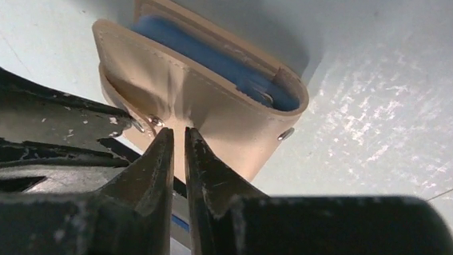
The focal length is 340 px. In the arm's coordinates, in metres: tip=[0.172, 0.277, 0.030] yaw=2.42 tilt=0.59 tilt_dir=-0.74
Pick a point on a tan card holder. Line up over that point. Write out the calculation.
Tan card holder: pixel (171, 93)
Spot straight below the gripper: (202, 104)
Gap right in the picture ≈ -0.004 m
Gap up in the picture ≈ 0.024 m
Picture right, in the arm's axes = (cos(yaw), sin(yaw)) = (cos(2.42), sin(2.42)) = (-0.751, 0.661)
Picture up, in the arm's axes = (-sin(yaw), cos(yaw)) = (-0.661, -0.751)
Move = gap right × picture right + gap up × picture up = -0.004 × (-0.751, 0.661) + 0.024 × (-0.661, -0.751) = (-0.013, -0.021) m
New position = tip + move = (0.172, 0.277) + (-0.013, -0.021) = (0.159, 0.256) m
Length of the move = √((-0.013)² + (-0.021)²) = 0.025 m
Already lined up (within 0.02 m)? 0.025 ≥ 0.02, so no
